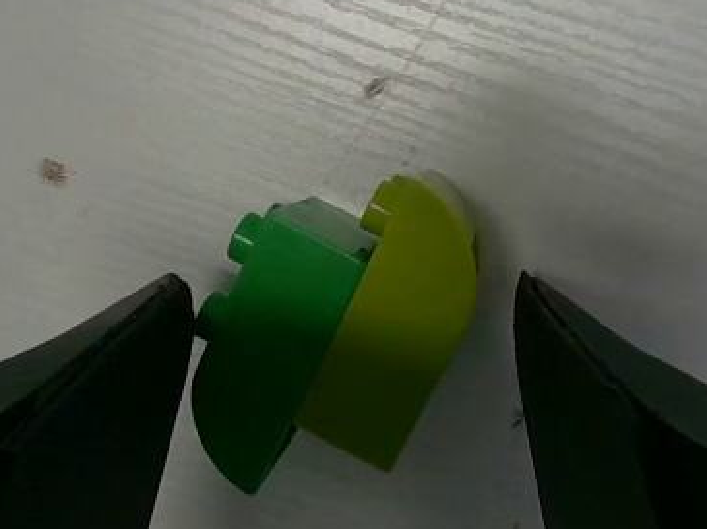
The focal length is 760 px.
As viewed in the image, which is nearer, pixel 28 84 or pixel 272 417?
pixel 272 417

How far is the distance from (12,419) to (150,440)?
0.155 feet

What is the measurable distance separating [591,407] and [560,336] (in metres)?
0.019

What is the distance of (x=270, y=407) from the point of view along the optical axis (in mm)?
133

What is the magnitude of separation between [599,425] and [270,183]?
0.290ft

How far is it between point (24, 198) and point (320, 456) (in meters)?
0.087

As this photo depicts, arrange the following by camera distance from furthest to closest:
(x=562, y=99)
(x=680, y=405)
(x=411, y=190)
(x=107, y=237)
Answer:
(x=107, y=237), (x=562, y=99), (x=411, y=190), (x=680, y=405)

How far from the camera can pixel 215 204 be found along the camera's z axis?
16.2 centimetres

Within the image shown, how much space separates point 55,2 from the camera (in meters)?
0.160

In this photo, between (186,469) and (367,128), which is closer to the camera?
(367,128)

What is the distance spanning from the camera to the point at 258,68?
15.5 cm

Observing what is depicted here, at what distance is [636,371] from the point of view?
98mm

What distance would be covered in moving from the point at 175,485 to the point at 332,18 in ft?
0.356

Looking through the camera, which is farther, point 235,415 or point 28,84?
point 28,84

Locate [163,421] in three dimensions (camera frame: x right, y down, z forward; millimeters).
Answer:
(-33, 27, 137)

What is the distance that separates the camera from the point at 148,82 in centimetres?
16.0

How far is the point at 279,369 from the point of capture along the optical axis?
0.131 meters

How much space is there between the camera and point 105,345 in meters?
0.110

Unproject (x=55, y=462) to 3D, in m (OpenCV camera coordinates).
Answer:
(-0.035, 0.023, 0.093)

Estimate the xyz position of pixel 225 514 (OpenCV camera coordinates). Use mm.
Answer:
(-29, 56, 175)

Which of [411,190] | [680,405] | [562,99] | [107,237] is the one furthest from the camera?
[107,237]

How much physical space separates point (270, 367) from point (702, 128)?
0.304ft

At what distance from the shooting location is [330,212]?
14.8 centimetres
